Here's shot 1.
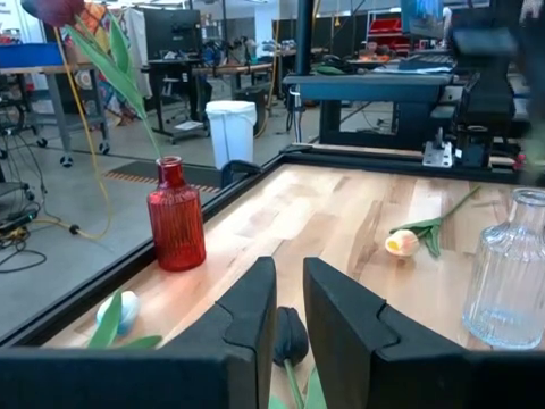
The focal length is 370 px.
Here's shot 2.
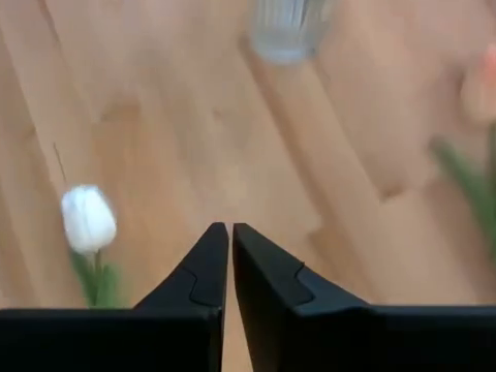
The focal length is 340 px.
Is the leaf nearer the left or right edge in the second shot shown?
right
